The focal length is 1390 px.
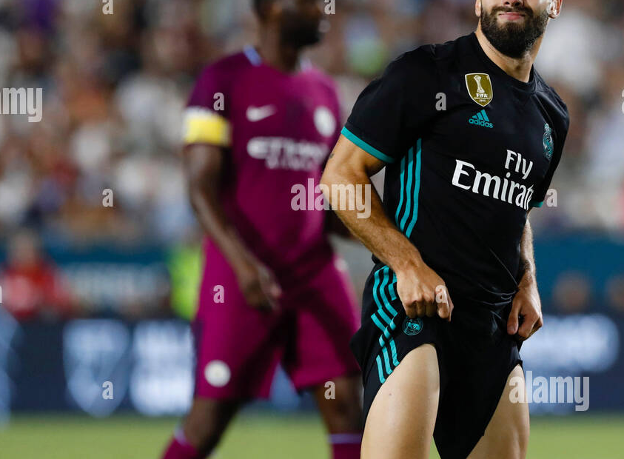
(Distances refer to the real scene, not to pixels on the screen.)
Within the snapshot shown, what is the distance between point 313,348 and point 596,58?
1102 cm

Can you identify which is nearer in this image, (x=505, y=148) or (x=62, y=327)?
(x=505, y=148)

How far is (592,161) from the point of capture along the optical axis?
15890 mm

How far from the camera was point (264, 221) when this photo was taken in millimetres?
6820

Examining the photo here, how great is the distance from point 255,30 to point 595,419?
7634mm

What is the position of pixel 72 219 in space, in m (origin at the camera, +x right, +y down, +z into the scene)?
(-2.69, -0.11, 15.75)

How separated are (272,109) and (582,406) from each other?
790cm

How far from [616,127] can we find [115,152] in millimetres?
5829

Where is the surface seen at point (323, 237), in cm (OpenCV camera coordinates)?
(6, 4, 695)

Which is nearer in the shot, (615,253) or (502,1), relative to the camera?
(502,1)

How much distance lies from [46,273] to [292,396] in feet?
9.20

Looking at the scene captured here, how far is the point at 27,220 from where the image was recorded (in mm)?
15490

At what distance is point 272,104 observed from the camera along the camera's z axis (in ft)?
22.5

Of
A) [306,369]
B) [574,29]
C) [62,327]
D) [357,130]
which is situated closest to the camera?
[357,130]

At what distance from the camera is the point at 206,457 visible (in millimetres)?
6633

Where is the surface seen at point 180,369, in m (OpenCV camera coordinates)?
(-1.28, 1.37, 13.68)

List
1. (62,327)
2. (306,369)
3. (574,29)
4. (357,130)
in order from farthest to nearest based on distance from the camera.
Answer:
(574,29) → (62,327) → (306,369) → (357,130)

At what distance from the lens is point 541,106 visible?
5185mm

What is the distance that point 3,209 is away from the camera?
52.2ft

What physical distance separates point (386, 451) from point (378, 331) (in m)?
0.49

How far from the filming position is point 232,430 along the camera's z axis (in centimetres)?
1337

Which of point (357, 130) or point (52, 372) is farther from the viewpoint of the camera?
point (52, 372)

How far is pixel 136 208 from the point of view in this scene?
15.9m
